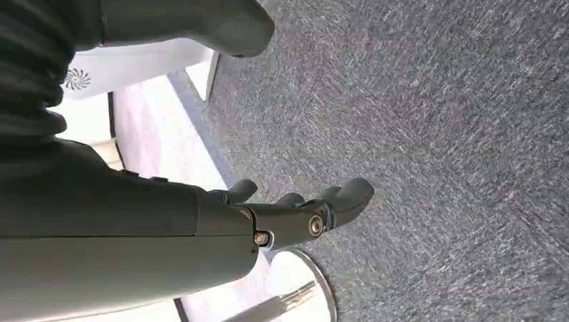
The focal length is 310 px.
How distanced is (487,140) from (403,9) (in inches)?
12.35

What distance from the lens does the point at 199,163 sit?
175.4 centimetres

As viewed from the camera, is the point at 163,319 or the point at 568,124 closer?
the point at 568,124

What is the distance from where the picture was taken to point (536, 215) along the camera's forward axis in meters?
0.509

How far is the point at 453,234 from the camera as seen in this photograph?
630mm

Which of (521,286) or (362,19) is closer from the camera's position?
(521,286)

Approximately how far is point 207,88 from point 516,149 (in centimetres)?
124.8

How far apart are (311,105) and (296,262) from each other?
54.0 centimetres

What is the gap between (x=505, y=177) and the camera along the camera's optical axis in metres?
0.536

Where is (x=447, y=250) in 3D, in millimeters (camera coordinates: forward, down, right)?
(648, 190, 347)

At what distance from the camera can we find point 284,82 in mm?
1004

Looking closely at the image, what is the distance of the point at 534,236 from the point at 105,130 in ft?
14.448

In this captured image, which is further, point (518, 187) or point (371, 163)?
point (371, 163)

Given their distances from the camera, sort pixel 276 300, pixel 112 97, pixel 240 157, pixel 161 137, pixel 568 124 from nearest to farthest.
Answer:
pixel 568 124
pixel 276 300
pixel 240 157
pixel 161 137
pixel 112 97

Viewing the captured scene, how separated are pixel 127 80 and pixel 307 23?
790 millimetres

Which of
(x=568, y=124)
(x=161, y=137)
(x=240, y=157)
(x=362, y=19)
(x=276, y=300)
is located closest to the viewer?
(x=568, y=124)

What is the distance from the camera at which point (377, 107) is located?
728mm

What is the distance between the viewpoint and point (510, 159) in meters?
0.526

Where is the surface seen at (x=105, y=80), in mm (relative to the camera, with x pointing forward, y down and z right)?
(1193, -314, -693)

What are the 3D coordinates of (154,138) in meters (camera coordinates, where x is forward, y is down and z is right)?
(2.457, -0.179, -1.033)

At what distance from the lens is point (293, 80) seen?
96.2 centimetres

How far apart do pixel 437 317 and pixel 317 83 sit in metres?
0.661

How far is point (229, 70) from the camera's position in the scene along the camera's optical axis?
1280 mm
